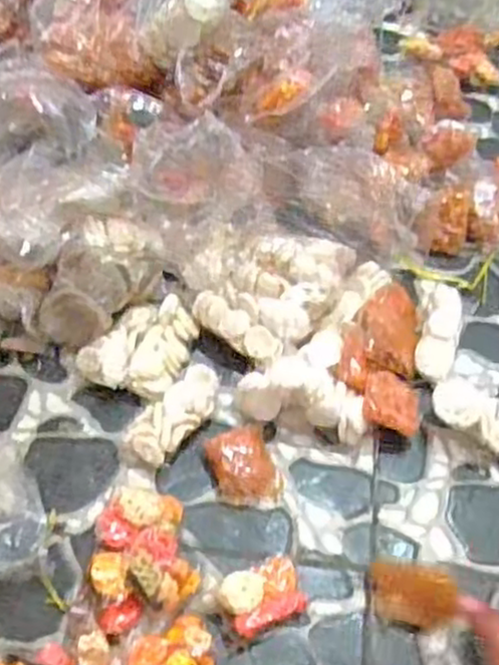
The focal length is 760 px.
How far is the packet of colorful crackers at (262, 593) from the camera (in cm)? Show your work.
Endpoints: (224, 610), (297, 573)
Actual size ≈ 7.0 cm
Size in the image = √((297 - 224)² + (610 - 573)²) = 82 px
Depth = focal length × actual size / size in the image = 760 × 7.0 / 82 = 64.9 cm
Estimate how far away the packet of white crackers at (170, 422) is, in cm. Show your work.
Endpoints: (215, 372), (132, 457)
Actual size ≈ 11.4 cm
Size in the image = √((215 - 132)² + (457 - 372)²) = 119 px
Depth = focal length × actual size / size in the image = 760 × 11.4 / 119 = 72.8 cm
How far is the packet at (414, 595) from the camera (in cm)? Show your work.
Endpoints: (370, 586), (461, 605)
Actual size ≈ 8.0 cm
Size in the image = √((461 - 370)² + (605 - 586)²) = 93 px
Depth = focal length × actual size / size in the image = 760 × 8.0 / 93 = 65.4 cm
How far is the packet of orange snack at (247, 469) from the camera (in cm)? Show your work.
Endpoints: (227, 430), (257, 505)
Actual size ≈ 7.5 cm
Size in the image = √((257 - 227)² + (505 - 430)²) = 81 px
Depth = focal length × actual size / size in the image = 760 × 7.5 / 81 = 70.4 cm
